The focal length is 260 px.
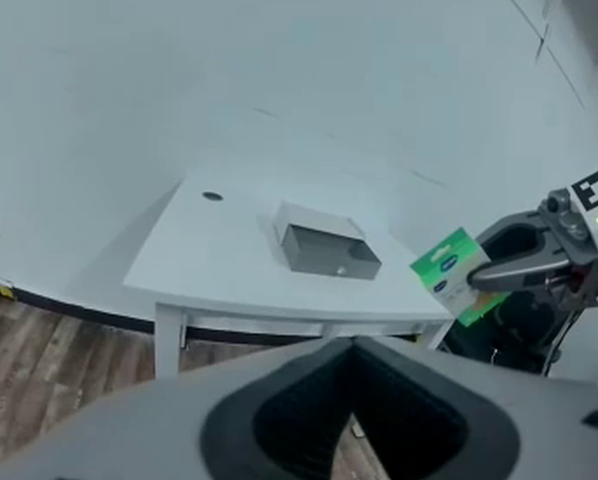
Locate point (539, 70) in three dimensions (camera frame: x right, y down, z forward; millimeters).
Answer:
(1387, -991, 950)

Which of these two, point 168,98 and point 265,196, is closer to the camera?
point 168,98

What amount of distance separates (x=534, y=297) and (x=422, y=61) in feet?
4.612

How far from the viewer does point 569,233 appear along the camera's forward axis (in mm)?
174

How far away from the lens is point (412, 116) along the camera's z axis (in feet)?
3.104

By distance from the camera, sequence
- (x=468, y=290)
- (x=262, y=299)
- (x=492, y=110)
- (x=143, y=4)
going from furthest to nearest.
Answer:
(x=492, y=110), (x=143, y=4), (x=262, y=299), (x=468, y=290)

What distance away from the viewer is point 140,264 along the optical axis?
43.9 centimetres

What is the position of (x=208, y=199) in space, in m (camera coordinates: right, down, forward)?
(-0.277, -0.118, 0.792)

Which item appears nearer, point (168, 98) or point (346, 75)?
point (168, 98)

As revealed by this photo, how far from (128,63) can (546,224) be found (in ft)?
3.538

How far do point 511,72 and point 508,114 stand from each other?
23.4 cm

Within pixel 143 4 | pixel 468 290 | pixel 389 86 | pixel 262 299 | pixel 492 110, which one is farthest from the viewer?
pixel 492 110

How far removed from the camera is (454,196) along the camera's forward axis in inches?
46.36

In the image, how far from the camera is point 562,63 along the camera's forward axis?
0.954 meters

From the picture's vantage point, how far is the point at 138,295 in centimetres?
40.1

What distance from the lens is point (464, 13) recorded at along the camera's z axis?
2.509ft

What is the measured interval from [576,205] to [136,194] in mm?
1095

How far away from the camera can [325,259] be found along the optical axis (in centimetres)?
60.1

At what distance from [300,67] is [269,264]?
67.4cm

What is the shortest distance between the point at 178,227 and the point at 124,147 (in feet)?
1.485

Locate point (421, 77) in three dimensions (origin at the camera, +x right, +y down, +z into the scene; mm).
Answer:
(483, -668, 876)

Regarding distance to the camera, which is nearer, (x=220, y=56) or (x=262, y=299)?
(x=262, y=299)

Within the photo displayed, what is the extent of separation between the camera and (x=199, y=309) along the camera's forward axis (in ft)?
1.455
